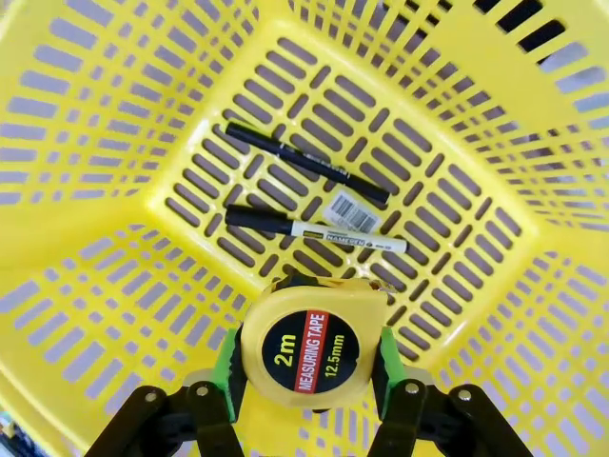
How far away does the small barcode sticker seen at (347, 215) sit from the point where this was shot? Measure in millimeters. 255 mm from the camera.
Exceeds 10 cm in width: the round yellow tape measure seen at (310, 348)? No
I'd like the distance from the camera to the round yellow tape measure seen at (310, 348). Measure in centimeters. I'd say 13 cm.
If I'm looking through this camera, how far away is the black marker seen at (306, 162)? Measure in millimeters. 241 mm or so.
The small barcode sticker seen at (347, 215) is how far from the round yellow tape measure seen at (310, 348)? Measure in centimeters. 14 cm
